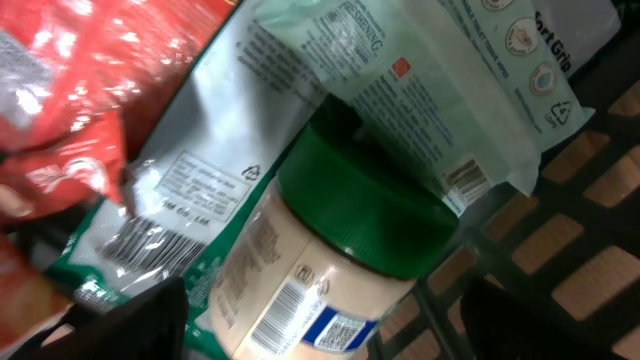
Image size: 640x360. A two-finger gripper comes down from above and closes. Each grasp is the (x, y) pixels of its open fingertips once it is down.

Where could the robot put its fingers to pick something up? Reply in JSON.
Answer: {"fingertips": [[44, 71], [130, 229]]}

